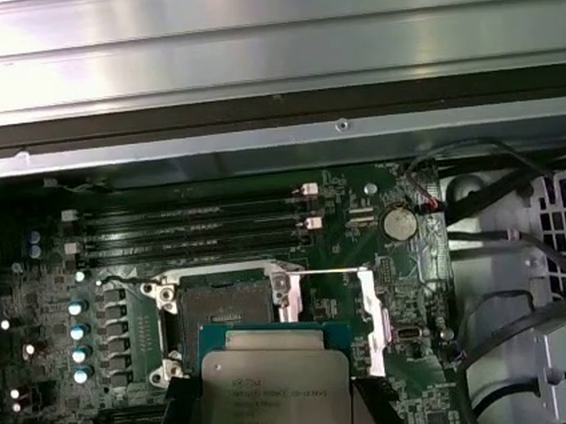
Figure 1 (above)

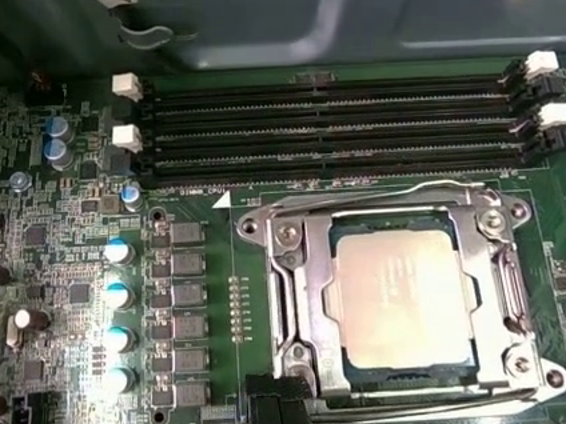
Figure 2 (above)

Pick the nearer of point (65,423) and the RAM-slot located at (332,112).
Point (65,423).
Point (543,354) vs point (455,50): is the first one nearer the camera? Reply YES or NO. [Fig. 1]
YES.
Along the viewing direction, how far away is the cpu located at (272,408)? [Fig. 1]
Around 15.1 cm.
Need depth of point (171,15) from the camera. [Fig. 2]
Around 17.4 cm.
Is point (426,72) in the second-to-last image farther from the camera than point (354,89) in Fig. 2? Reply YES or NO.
YES.
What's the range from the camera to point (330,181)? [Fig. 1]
Around 33.7 cm.
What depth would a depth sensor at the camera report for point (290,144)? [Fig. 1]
Around 18.9 cm.
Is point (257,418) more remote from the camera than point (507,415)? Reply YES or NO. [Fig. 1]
NO.
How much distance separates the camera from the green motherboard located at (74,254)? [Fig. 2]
Around 17.8 cm.
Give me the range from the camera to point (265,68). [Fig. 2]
Around 20.2 cm.
